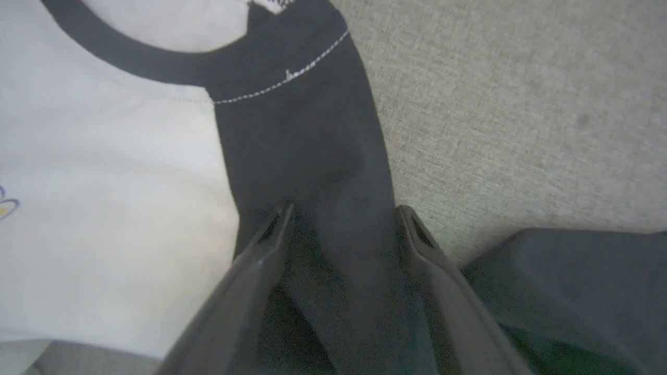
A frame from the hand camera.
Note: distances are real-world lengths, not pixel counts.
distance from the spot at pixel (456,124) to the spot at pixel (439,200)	31 millimetres
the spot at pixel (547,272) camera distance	97 millimetres
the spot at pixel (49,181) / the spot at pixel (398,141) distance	137 millimetres
